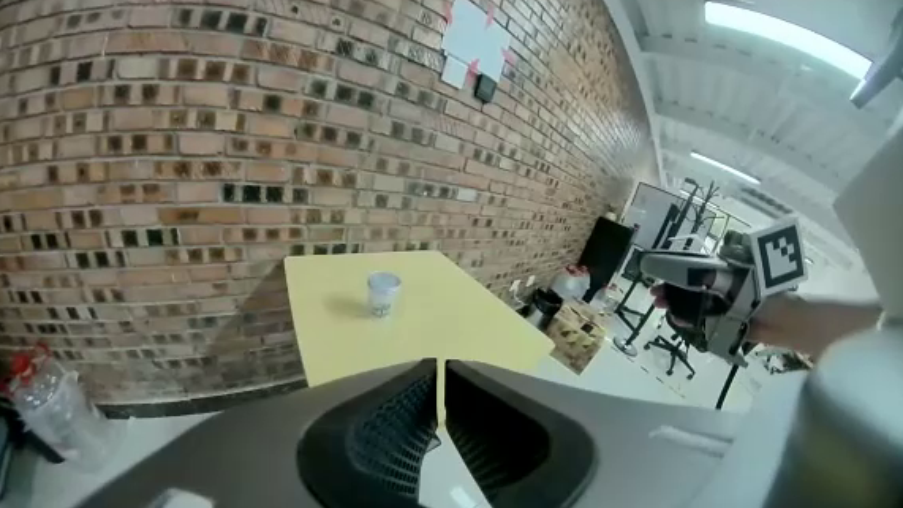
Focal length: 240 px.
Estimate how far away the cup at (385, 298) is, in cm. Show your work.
Actual size ≈ 10.0 cm
Edge pixels: (385, 272), (385, 315)
Size in pixels = 315 - 272 = 43 px
Depth = focal length × actual size / size in pixels = 240 × 10.0 / 43 = 55.8 cm
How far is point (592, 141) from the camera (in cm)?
149.3
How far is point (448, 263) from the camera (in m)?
0.939
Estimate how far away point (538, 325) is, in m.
1.916
